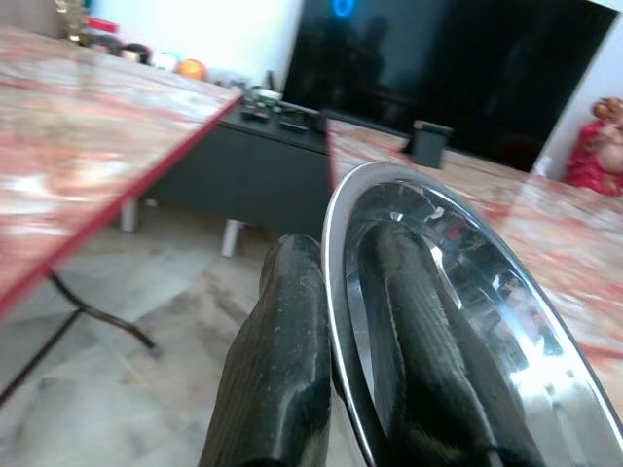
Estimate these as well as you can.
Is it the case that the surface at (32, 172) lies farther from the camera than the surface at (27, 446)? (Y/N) N
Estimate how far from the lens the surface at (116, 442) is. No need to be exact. Approximately 33 inches
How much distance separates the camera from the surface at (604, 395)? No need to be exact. Approximately 6 inches
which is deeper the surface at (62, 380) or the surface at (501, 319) The surface at (62, 380)
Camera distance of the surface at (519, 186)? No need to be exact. Approximately 33 inches
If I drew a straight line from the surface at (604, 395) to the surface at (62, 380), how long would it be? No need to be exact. Approximately 44 inches
